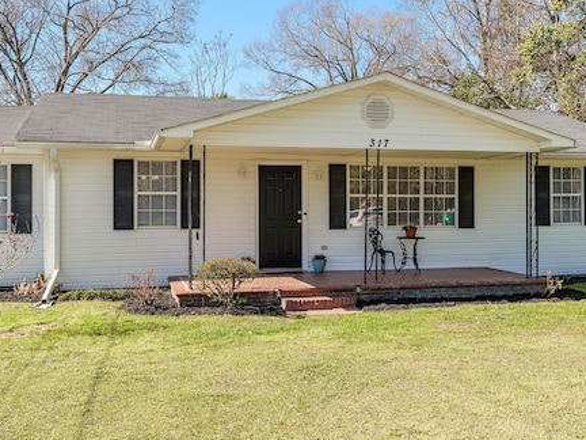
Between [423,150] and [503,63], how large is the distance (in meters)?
17.6

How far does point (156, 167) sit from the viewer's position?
9.97 meters

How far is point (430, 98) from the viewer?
9008 mm

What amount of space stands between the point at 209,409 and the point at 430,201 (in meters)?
7.83

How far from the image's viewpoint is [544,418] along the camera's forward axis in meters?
4.05

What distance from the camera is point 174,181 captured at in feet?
33.0

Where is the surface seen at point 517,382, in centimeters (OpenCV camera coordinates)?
(194, 140, 487)

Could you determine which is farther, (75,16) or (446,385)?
(75,16)

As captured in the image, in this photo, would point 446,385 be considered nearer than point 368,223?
Yes

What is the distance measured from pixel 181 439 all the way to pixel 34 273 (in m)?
7.26

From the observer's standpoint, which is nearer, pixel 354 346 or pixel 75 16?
pixel 354 346

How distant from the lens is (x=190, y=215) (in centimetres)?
870

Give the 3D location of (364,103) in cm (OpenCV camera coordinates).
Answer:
(114, -186, 890)

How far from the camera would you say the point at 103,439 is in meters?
3.75

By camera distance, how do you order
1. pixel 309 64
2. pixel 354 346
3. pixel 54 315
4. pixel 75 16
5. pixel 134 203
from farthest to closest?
pixel 309 64 → pixel 75 16 → pixel 134 203 → pixel 54 315 → pixel 354 346

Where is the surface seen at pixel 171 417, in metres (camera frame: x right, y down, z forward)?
(-0.87, 1.42, 4.10)

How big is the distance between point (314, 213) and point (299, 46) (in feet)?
70.3

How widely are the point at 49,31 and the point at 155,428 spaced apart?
997 inches

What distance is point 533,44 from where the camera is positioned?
16.9 meters

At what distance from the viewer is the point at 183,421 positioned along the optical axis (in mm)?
4036

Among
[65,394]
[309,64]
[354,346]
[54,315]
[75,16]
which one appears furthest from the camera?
[309,64]

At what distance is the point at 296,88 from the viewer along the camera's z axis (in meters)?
29.8

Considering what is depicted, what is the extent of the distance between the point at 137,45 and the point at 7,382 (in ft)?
76.7
